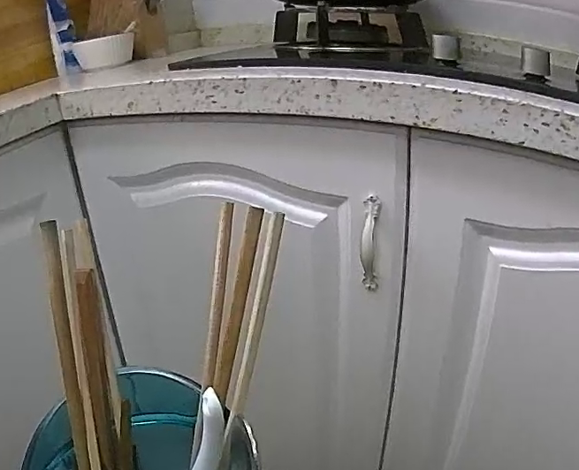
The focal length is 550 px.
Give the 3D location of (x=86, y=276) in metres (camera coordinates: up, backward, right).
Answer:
(-0.019, -0.265, -0.103)

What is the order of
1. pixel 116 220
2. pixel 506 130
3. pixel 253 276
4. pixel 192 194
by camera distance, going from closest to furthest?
pixel 253 276 → pixel 506 130 → pixel 192 194 → pixel 116 220

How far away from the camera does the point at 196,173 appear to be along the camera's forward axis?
25.50 inches

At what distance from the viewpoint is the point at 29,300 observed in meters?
0.673

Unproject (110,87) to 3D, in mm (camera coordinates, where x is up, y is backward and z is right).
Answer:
(186, -615, -199)

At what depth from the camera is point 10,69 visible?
878mm

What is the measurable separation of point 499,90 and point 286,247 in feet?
0.989

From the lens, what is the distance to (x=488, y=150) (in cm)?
48.9

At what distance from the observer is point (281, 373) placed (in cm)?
71.9

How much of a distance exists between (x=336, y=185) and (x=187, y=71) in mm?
234

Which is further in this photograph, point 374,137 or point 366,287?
point 366,287

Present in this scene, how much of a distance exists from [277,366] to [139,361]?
0.876 ft

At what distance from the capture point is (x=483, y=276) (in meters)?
0.540

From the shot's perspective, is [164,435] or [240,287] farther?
[164,435]

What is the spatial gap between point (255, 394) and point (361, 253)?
307 millimetres

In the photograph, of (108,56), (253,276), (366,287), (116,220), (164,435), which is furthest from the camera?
(108,56)

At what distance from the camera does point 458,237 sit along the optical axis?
21.19 inches

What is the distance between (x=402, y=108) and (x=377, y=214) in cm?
12.5

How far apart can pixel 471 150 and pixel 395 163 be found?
0.258 feet

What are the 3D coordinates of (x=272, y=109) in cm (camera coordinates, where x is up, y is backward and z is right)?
(12.8, -54.7, -1.2)

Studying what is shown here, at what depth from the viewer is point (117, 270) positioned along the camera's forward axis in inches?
30.65

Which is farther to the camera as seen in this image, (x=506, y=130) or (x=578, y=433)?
(x=578, y=433)

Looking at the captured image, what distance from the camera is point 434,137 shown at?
1.673ft
